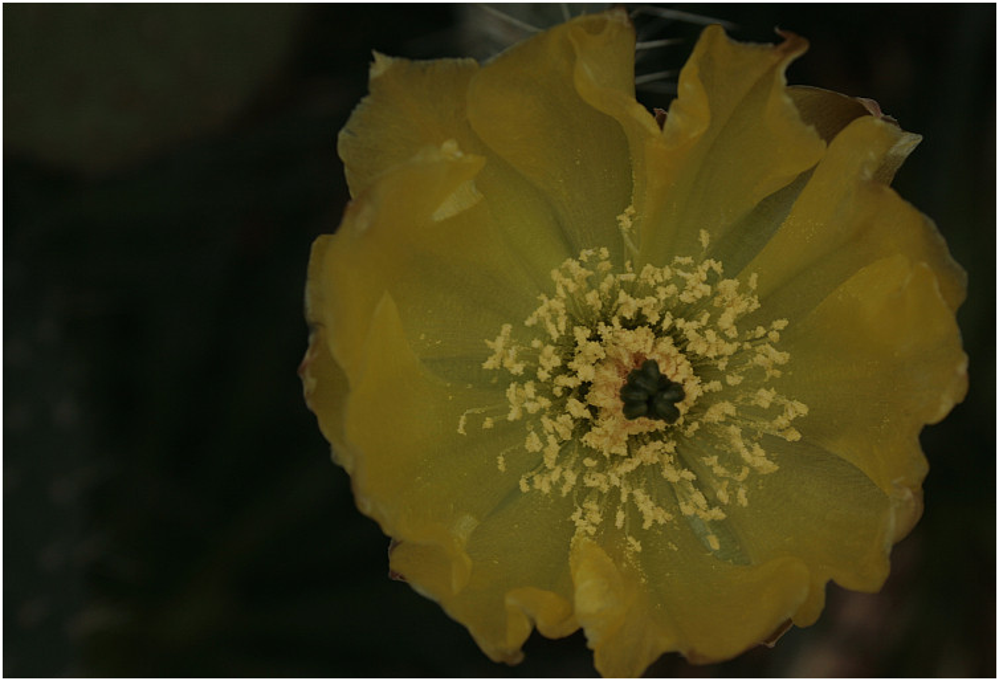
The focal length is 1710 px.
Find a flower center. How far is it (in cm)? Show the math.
Position in the image: (641, 396)
Opposite edges: (485, 359), (798, 433)
Size in the image = sqrt((798 - 485)**2 + (433 - 359)**2) = 322 px
Actual size ~ 3.8 cm
Distance = focal length * actual size / size in the image = 1710 * 3.8 / 322 = 20.2 cm
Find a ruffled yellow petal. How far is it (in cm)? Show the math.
Position in the image: (880, 374)
Opposite edges: (880, 260), (891, 535)
Size in the image = sqrt((891 - 880)**2 + (535 - 260)**2) = 275 px
Actual size ~ 3.1 cm
Distance = focal length * actual size / size in the image = 1710 * 3.1 / 275 = 19.3 cm
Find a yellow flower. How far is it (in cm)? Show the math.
Position in the image: (631, 345)
Opposite edges: (339, 149), (917, 509)
Size in the image = sqrt((917 - 339)**2 + (509 - 149)**2) = 681 px
Actual size ~ 7.9 cm
Distance = focal length * actual size / size in the image = 1710 * 7.9 / 681 = 19.8 cm
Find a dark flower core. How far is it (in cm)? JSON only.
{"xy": [651, 394], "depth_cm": 19.9}
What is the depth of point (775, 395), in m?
0.203
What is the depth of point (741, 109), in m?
0.194
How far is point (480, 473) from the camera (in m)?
0.202
